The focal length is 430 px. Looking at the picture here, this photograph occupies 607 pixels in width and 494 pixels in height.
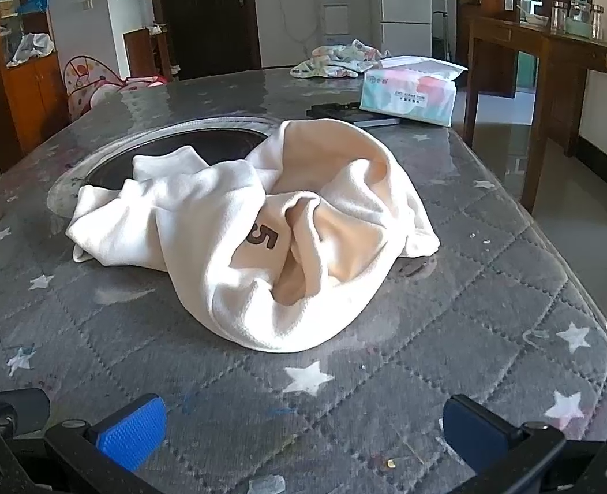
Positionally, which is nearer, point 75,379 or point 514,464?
point 514,464

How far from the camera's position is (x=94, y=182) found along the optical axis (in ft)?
1.530

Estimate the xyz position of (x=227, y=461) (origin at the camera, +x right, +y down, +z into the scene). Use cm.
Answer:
(-3.3, 9.1, 16.4)

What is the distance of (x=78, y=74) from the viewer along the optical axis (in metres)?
3.182

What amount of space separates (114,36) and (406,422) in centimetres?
388.3

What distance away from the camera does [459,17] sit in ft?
12.007

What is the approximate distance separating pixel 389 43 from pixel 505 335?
12.981ft

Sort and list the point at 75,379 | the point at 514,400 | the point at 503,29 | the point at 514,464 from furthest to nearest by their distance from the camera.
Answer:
the point at 503,29
the point at 75,379
the point at 514,400
the point at 514,464

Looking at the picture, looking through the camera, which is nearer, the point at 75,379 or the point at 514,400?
the point at 514,400

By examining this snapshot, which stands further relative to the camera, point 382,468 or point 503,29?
point 503,29

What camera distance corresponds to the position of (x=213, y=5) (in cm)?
386.4

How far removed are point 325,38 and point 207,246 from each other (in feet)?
13.960

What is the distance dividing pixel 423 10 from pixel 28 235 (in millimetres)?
3984

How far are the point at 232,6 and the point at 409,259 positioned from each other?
443.8cm

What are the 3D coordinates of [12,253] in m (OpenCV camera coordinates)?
(-0.274, -0.002, 0.337)

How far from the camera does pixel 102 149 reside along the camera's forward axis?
1.877 ft

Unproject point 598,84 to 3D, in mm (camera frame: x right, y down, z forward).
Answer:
(1651, -973, 1882)

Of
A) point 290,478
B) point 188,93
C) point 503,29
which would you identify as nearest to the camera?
point 290,478

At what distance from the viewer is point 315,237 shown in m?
0.231

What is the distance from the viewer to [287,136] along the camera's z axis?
34.8 centimetres

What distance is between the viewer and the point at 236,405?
189 mm

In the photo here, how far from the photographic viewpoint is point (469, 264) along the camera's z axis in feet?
0.892

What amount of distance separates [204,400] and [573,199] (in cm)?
210.4
